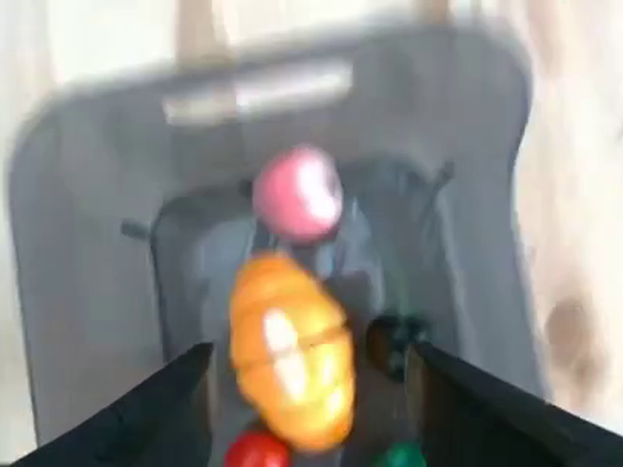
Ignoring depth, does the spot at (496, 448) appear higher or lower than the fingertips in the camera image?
Lower

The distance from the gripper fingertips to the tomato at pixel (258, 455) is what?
Roughly 0.086 meters

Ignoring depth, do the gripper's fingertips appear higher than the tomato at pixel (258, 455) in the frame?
Yep

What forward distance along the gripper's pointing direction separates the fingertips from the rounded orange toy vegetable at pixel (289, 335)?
Roughly 0.056 meters

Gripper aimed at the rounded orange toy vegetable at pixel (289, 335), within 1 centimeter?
Nope

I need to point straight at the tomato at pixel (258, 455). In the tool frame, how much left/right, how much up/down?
0.015 meters to the left; 0.068 meters down

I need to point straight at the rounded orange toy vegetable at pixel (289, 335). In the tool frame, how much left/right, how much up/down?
0.004 meters to the left; 0.023 meters down

